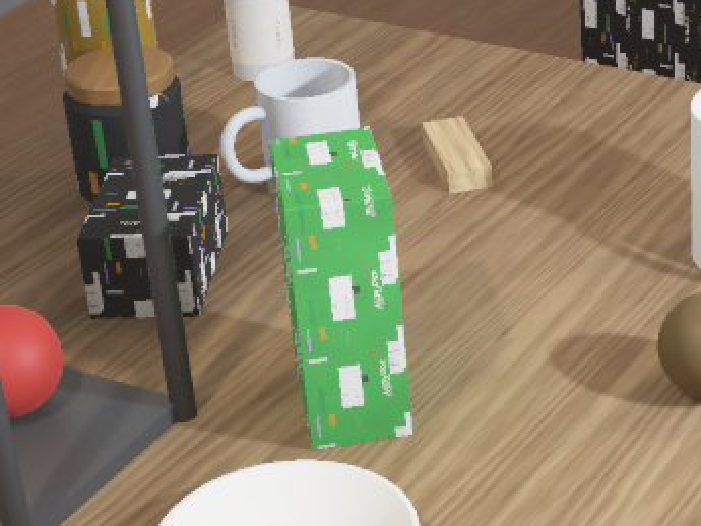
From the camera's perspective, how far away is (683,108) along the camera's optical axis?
5.361ft

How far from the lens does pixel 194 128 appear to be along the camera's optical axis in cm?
167.7

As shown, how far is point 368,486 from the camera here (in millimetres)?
1195

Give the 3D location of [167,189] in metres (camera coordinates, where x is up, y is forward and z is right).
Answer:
(0.051, 1.449, -0.127)

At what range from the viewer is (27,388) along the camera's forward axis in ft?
4.183

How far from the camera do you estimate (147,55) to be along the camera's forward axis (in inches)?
61.25

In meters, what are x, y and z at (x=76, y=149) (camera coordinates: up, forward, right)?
(0.084, 1.553, -0.203)

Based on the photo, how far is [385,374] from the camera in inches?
49.12

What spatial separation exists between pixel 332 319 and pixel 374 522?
4.94 inches

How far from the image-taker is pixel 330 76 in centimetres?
156.6

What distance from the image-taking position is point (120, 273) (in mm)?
1408
